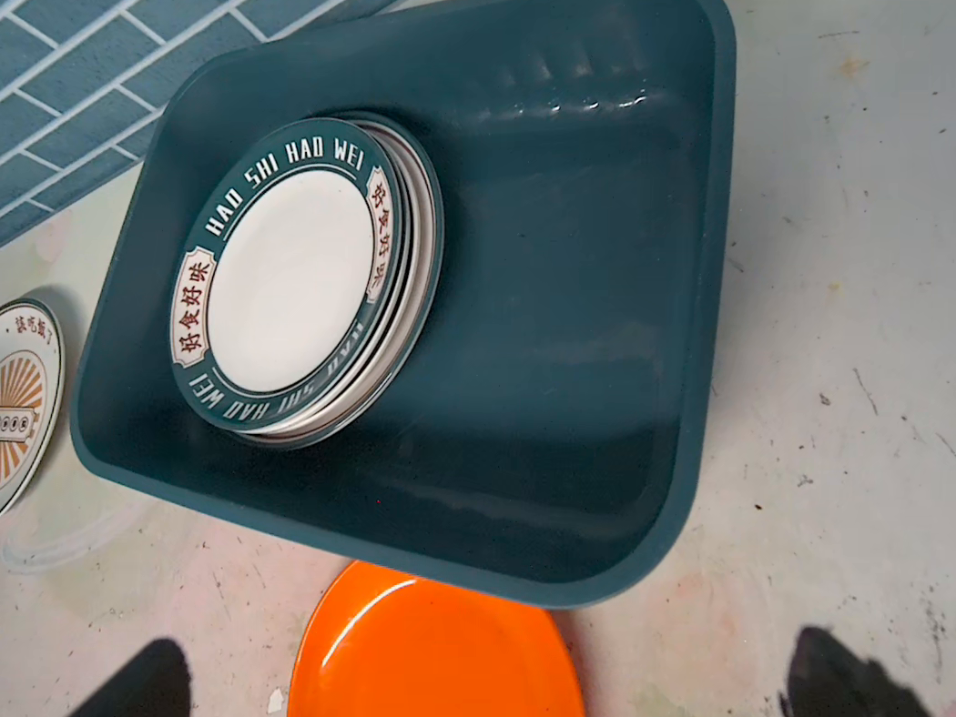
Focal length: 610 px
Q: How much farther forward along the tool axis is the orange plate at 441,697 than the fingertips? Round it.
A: 12 cm.
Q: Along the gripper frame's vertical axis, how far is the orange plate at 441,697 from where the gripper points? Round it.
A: Down 19 cm.
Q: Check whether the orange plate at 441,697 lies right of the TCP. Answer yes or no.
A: No.
